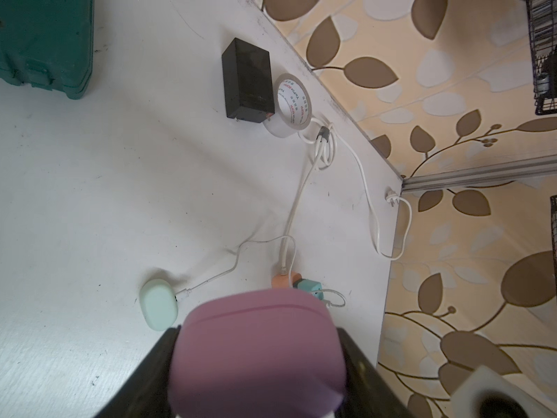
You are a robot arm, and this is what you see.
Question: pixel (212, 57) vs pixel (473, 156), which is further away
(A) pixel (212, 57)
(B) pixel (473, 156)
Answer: B

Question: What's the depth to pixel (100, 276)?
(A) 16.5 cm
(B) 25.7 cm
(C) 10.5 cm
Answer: B

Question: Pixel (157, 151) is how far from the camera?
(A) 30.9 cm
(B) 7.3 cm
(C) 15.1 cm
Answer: A

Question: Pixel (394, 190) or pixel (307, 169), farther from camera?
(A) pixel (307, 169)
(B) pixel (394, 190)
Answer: B

